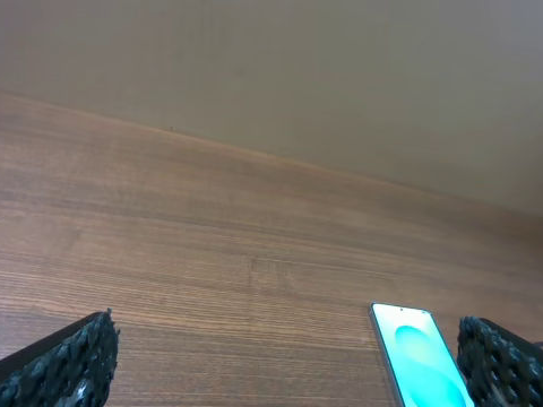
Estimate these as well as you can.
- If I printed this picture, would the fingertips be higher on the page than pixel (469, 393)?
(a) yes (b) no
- (a) yes
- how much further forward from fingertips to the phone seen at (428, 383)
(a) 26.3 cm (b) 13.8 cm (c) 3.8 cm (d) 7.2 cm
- (b) 13.8 cm
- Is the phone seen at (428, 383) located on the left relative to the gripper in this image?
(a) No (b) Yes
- (a) No
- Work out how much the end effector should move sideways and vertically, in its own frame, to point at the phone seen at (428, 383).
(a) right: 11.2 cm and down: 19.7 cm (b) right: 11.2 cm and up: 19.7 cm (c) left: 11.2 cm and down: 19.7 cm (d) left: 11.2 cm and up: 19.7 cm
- (a) right: 11.2 cm and down: 19.7 cm
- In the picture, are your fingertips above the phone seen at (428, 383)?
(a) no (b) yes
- (b) yes
